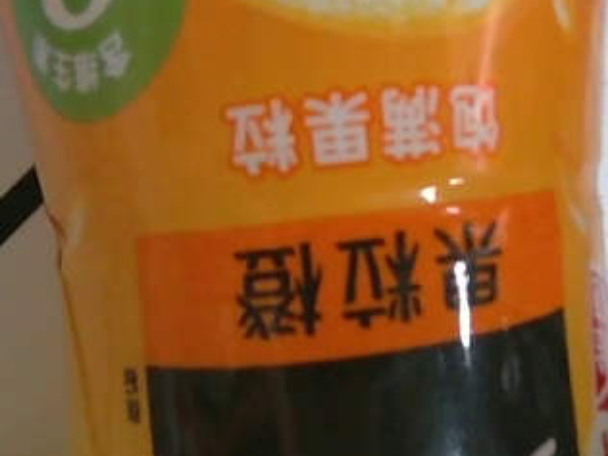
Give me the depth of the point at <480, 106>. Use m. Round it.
about 0.05 m
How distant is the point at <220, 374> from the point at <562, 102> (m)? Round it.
about 0.03 m
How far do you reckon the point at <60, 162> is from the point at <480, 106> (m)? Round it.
about 0.03 m
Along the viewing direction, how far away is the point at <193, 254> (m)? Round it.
about 0.05 m
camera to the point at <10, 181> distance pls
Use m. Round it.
about 0.09 m
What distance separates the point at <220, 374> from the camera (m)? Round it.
about 0.05 m
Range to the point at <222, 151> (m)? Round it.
about 0.05 m
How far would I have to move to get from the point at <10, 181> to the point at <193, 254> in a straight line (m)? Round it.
about 0.05 m
